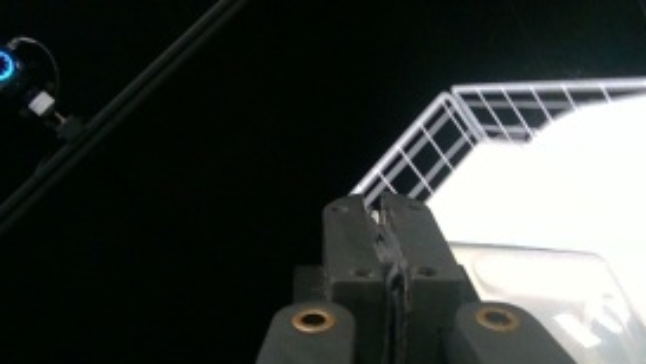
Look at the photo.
please estimate depth for the spot at column 81, row 336
Roughly is fine.
Answer: 113 centimeters
Depth order question: does the spot at column 344, row 261 come after the spot at column 176, row 199 going away from the camera?
Answer: no
Could you tell me how far apart the spot at column 344, row 261 and the spot at column 349, row 147 really are? Roughly is fine.
Answer: 123 centimeters
How much distance separates the camera from the spot at column 349, row 147? Roughly is fine.
Answer: 131 centimeters
Does the spot at column 493, row 343 appear closer to the camera than the spot at column 36, row 348 in this picture?
Answer: yes
Kindly provide the distance between the spot at column 36, row 348 and the spot at column 176, row 199. Roughly is fine.
Answer: 43 centimeters
Please tell me the depth of the spot at column 86, row 20 as seen from the camera. Roughly is fine.
Answer: 103 centimeters
